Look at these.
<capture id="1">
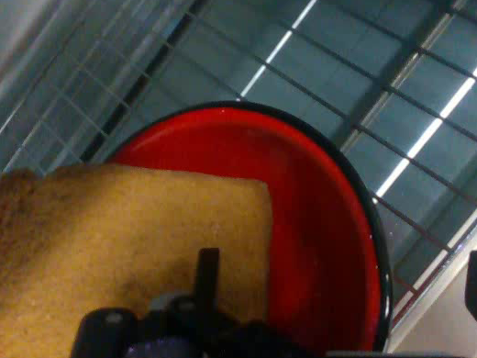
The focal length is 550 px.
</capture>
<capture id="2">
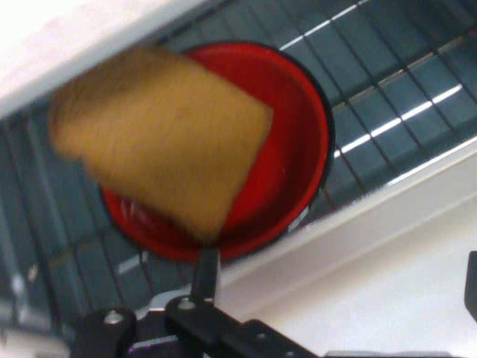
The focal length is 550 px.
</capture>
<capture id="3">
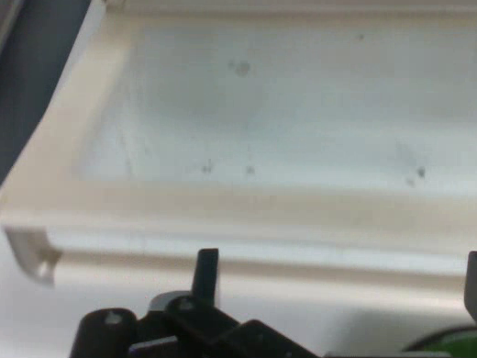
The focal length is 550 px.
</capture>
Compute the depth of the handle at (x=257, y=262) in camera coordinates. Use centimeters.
31.1
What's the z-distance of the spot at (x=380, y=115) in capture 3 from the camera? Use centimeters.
45.5
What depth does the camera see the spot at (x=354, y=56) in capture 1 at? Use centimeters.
33.5
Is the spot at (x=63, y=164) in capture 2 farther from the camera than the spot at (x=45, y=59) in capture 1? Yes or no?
yes
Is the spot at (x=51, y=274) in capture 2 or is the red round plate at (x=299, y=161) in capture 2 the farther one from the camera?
spot at (x=51, y=274) in capture 2
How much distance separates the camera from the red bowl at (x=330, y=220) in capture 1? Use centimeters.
23.5
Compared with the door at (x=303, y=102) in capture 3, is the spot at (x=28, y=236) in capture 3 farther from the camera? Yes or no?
no
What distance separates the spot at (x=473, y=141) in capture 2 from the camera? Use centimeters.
36.9
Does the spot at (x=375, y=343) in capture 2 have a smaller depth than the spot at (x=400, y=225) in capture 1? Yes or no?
no
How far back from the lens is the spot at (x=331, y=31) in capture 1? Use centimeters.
34.8
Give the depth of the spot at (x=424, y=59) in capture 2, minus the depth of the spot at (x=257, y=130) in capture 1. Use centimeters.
19.9
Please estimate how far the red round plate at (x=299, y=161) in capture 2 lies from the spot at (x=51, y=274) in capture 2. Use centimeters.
21.1
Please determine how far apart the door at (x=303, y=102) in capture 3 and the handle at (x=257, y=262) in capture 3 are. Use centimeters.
19.7
